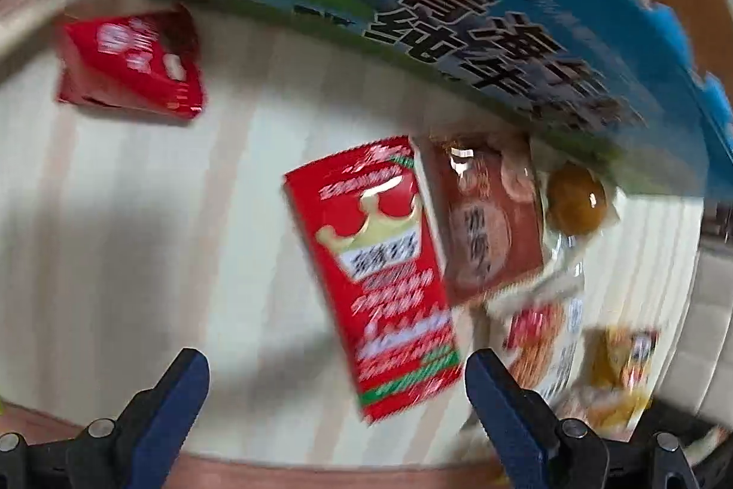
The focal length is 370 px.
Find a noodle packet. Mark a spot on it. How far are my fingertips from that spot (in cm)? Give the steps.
Where the fingertips would meet: at (334, 345), depth ≈ 13.1 cm
Noodle packet: at (357, 202), depth ≈ 15.7 cm
Ahead = object depth - fingertip depth = 15.7 - 13.1 = 2.6 cm
Right of the fingertips ≈ 1.0 cm
Down from the fingertips ≈ -5.5 cm
Total distance = √(ahead² + right² + down²) = √(2.6² + 1.0² + (-5.5)²) = 6.2 cm
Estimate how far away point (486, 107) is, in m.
0.161
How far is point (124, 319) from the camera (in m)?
0.144
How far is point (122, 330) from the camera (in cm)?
14.4
